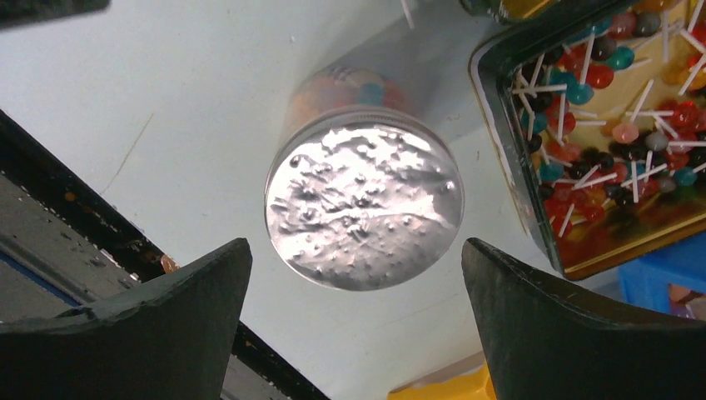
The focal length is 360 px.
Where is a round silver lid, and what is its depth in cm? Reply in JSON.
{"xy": [364, 196], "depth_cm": 14.6}
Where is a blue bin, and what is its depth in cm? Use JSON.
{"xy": [675, 264], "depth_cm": 23.9}
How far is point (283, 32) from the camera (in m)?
0.203
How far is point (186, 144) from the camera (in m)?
0.233
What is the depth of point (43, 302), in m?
0.283
